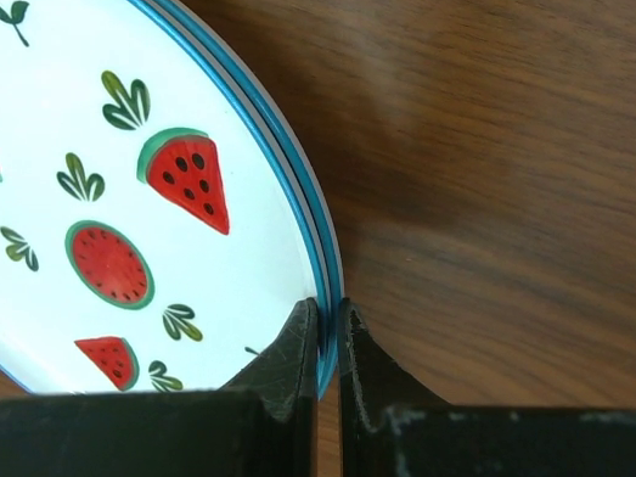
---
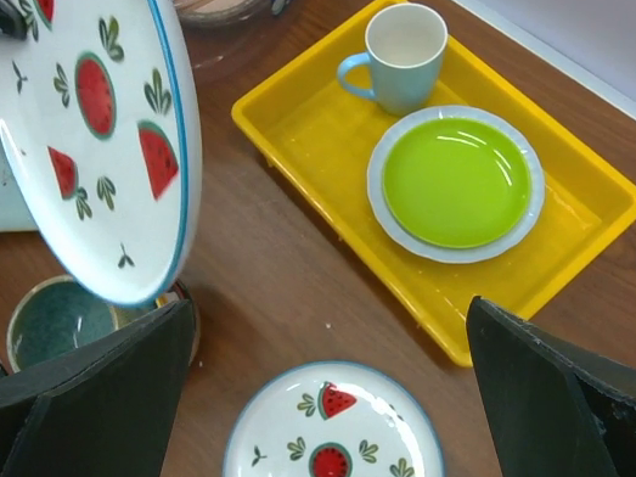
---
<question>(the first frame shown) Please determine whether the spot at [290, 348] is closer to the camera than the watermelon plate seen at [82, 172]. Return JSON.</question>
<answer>{"result": true}</answer>
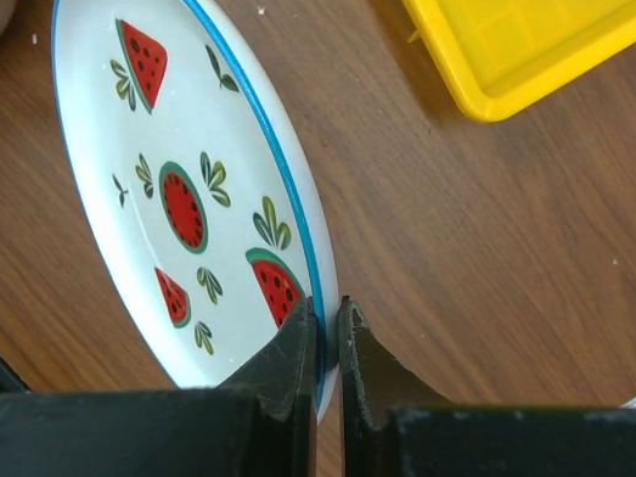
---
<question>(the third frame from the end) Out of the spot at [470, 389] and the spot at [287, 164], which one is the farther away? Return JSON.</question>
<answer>{"result": "spot at [470, 389]"}</answer>
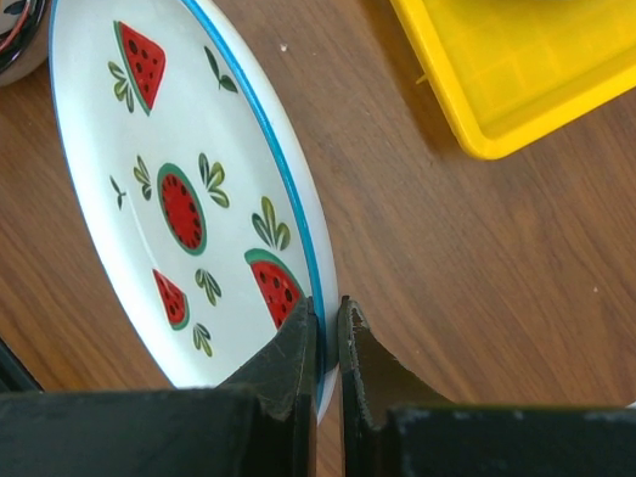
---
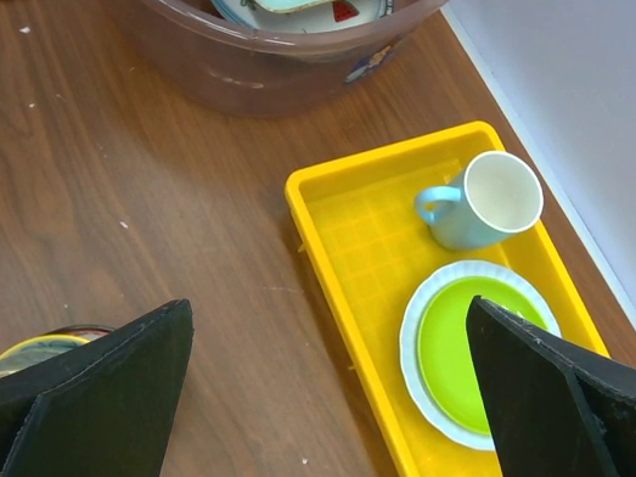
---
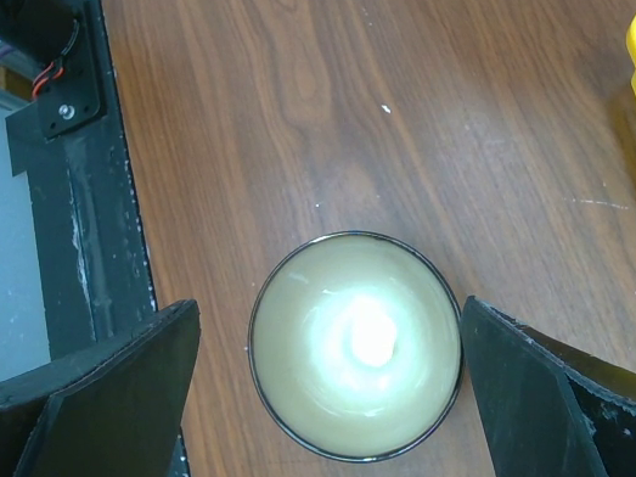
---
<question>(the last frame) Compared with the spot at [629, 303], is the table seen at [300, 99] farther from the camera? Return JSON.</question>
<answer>{"result": true}</answer>
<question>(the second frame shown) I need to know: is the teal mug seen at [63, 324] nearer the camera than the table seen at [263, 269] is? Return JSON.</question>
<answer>{"result": true}</answer>
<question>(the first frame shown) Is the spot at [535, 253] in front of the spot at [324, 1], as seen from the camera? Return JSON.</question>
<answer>{"result": false}</answer>
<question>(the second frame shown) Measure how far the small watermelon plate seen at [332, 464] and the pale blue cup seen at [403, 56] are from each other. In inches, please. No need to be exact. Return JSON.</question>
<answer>{"result_in": 17}</answer>
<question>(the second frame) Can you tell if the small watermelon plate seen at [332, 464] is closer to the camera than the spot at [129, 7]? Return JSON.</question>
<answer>{"result": false}</answer>
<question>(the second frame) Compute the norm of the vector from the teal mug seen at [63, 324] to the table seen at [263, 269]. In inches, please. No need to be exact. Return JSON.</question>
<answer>{"result_in": 8}</answer>
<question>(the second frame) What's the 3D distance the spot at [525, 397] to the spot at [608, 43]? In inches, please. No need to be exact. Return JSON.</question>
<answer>{"result_in": 23}</answer>
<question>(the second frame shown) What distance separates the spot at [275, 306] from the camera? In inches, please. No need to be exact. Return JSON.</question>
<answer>{"result_in": 20}</answer>
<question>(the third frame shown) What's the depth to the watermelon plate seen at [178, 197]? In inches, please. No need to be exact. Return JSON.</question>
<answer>{"result_in": 8}</answer>
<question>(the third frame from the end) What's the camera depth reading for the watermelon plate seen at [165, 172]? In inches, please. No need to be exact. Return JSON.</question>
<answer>{"result_in": 8}</answer>
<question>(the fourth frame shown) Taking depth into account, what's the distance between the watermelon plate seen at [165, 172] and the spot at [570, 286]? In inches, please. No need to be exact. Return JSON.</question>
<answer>{"result_in": 12}</answer>
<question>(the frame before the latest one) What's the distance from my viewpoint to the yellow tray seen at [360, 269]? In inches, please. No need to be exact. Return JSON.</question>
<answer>{"result_in": 19}</answer>
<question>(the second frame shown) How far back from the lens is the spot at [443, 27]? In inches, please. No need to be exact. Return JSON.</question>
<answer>{"result_in": 19}</answer>
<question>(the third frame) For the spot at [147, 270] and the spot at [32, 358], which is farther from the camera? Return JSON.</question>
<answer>{"result": "spot at [32, 358]"}</answer>
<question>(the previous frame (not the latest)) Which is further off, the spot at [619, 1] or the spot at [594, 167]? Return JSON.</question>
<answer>{"result": "spot at [594, 167]"}</answer>
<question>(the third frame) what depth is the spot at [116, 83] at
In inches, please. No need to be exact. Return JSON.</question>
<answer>{"result_in": 8}</answer>
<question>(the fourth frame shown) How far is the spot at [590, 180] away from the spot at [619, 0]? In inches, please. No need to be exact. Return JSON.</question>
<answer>{"result_in": 5}</answer>
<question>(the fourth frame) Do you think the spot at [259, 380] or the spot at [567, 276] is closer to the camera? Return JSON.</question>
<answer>{"result": "spot at [259, 380]"}</answer>
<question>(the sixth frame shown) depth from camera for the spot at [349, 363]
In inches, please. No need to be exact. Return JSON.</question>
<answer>{"result_in": 12}</answer>
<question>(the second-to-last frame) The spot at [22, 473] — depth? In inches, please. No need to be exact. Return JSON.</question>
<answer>{"result_in": 3}</answer>
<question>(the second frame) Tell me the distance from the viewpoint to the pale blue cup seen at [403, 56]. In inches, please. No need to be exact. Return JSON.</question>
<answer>{"result_in": 20}</answer>
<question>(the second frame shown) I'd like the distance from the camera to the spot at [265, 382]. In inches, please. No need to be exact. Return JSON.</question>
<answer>{"result_in": 19}</answer>
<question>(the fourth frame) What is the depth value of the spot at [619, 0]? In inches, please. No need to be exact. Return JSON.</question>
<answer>{"result_in": 13}</answer>
